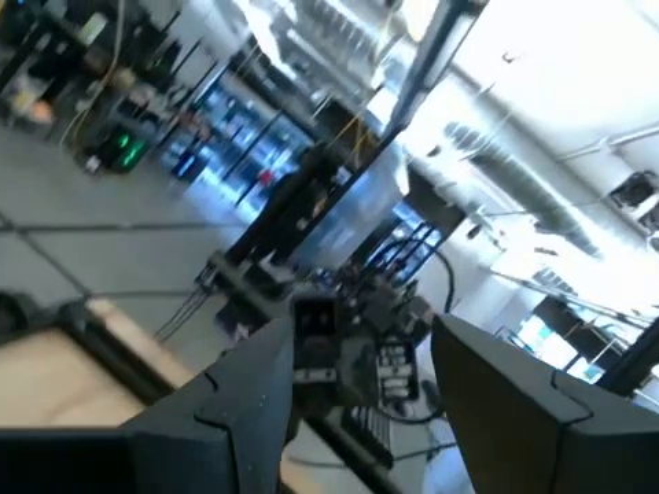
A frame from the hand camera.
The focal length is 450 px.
I'm trying to figure out if point 162,143 or point 50,72 is closer to the camera. Which? Point 50,72, it seems.
Which sits further from the lens, point 250,22 or point 651,264? Point 250,22, by depth.
Say which is nearer to the lens: point 606,214 or point 512,216. Point 606,214 is closer.
Quick sanity check: point 126,162 more than 10 m out from the camera? (Y/N) N
